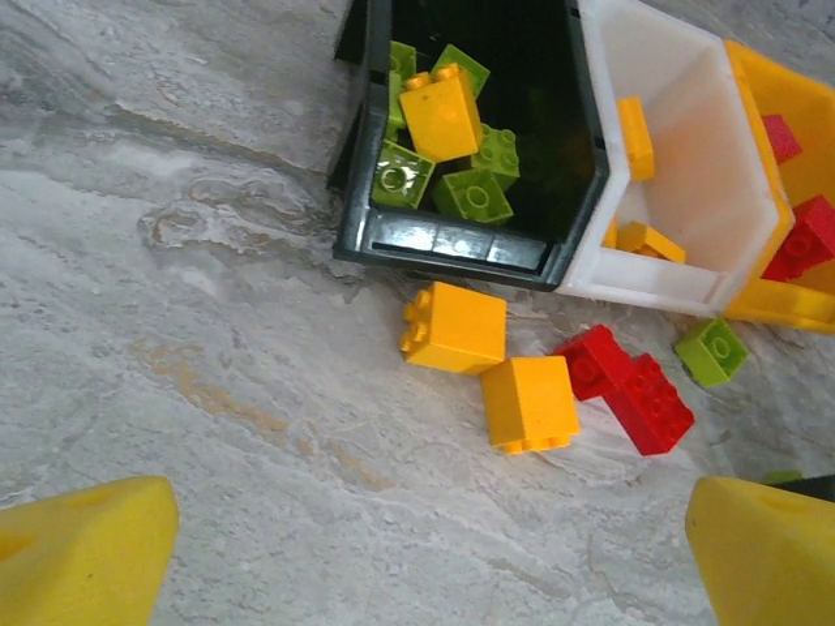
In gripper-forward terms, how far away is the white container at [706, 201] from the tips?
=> 0.254 m.
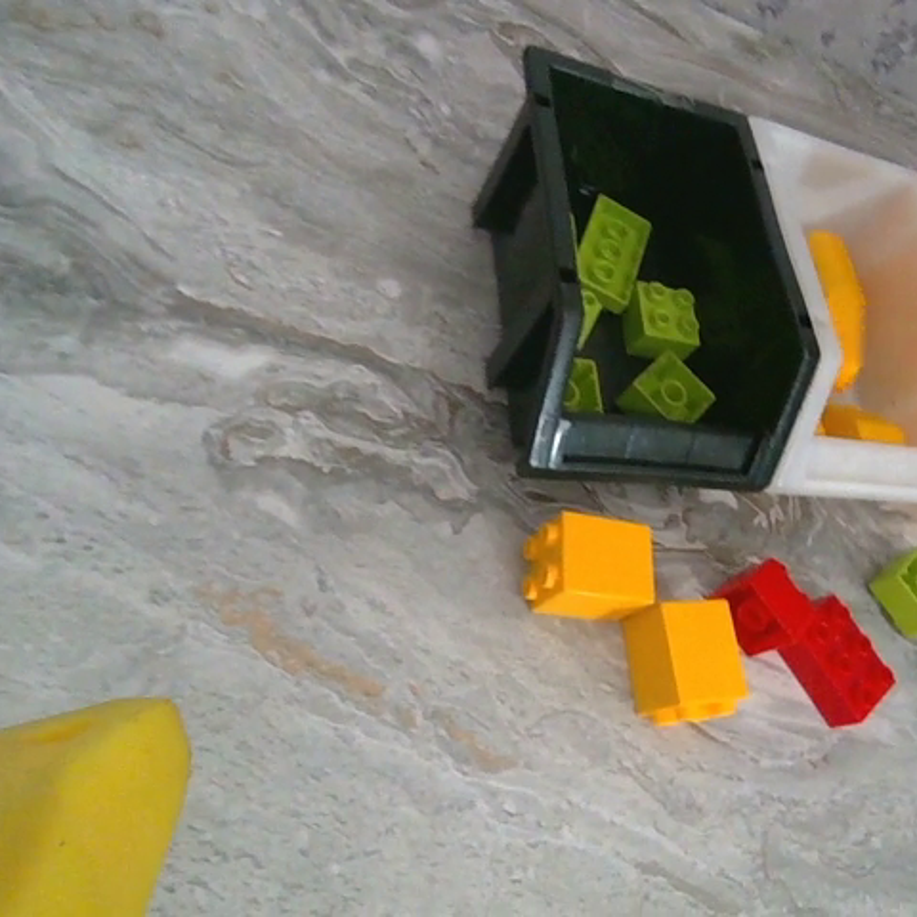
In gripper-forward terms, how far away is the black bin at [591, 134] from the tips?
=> 0.317 m.
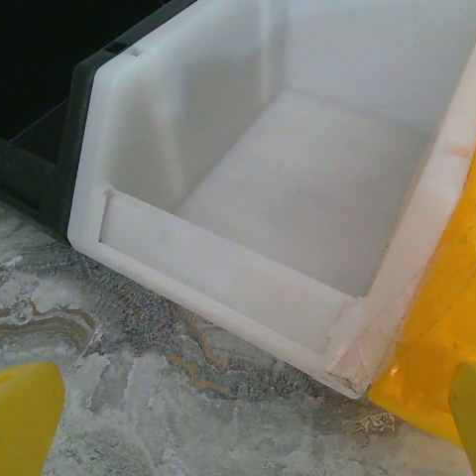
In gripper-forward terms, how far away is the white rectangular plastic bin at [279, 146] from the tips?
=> 0.159 m.
